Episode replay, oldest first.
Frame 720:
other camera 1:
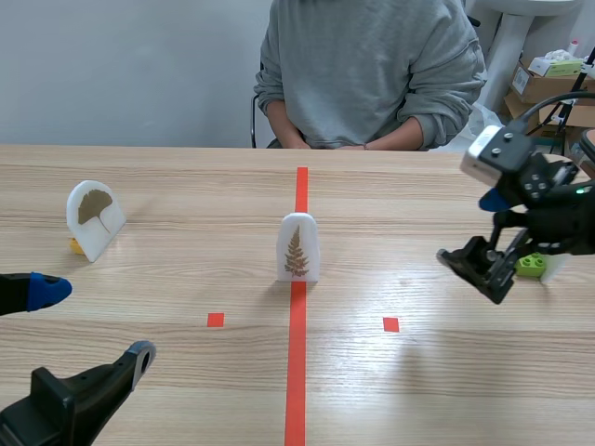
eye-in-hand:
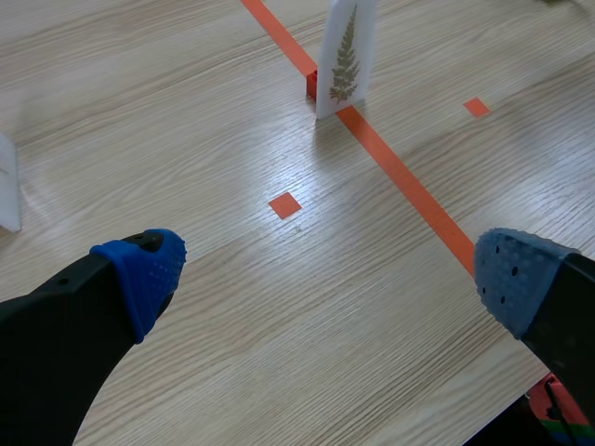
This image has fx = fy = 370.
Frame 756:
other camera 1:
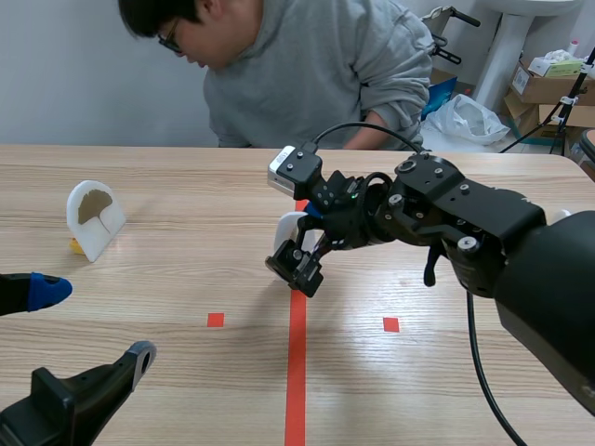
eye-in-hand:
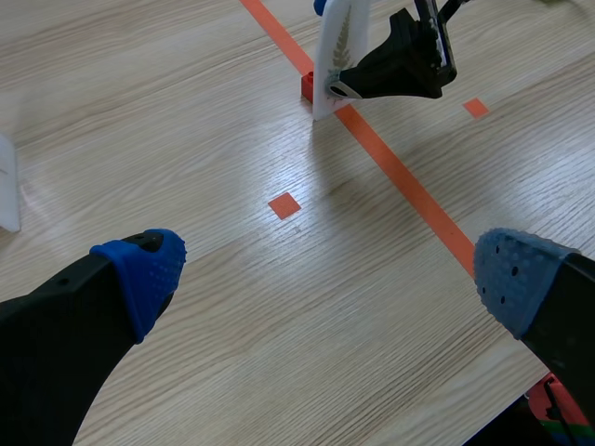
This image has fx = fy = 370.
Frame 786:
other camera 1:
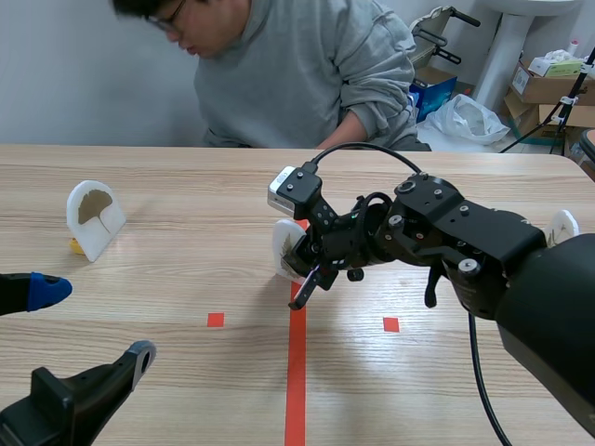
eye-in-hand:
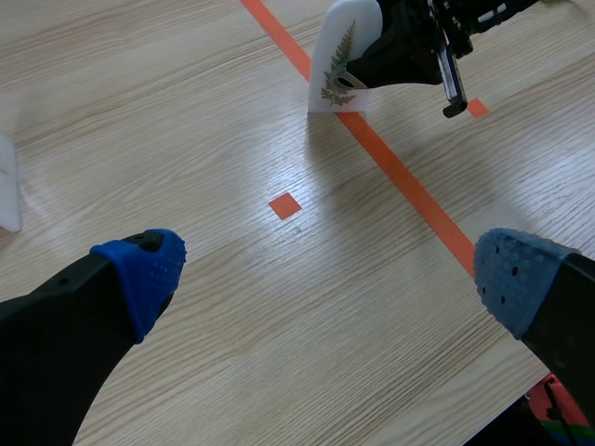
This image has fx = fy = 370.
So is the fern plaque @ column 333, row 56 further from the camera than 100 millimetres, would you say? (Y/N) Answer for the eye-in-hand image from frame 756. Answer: Y.
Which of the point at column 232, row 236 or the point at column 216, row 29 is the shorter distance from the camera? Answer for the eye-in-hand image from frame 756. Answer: The point at column 232, row 236 is closest.
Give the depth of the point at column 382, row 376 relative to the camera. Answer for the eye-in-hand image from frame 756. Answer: Approximately 247 millimetres.
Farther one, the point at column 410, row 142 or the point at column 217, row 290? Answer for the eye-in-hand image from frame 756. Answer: The point at column 410, row 142 is the more distant one.
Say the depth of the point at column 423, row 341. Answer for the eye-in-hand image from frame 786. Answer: The camera is 257 millimetres from the point at column 423, row 341.
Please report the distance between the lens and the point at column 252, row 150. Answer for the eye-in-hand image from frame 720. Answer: Close to 316 millimetres.
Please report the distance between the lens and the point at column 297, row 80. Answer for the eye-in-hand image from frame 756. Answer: About 348 millimetres.
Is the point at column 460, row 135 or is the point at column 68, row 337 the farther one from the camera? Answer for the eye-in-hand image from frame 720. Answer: It would be the point at column 460, row 135.
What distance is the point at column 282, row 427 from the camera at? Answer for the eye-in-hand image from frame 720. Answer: Its depth is about 234 millimetres.
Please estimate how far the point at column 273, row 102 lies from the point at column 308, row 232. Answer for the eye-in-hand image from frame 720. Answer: It comes to 133 millimetres.
